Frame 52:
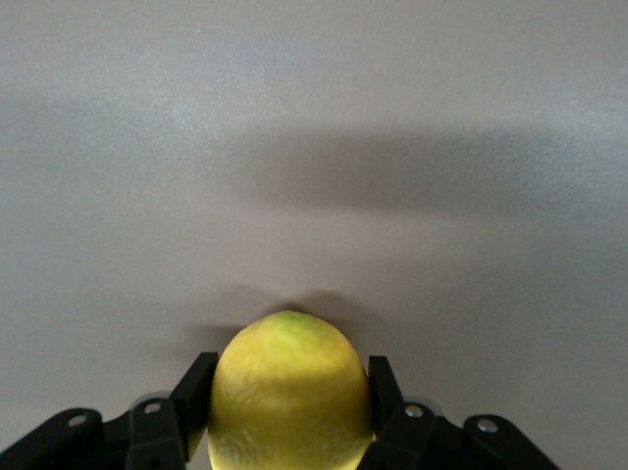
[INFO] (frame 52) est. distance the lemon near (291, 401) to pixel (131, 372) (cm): 9.4
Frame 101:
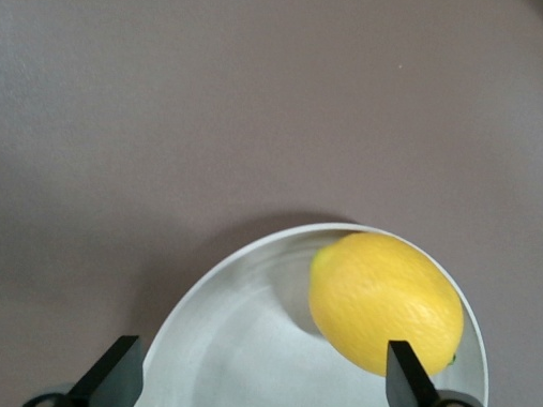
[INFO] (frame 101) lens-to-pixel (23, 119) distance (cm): 19.9
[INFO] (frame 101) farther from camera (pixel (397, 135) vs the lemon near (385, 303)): pixel (397, 135)
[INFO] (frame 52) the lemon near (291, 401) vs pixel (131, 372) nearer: lemon near (291, 401)
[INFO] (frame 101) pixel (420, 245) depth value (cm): 25.1
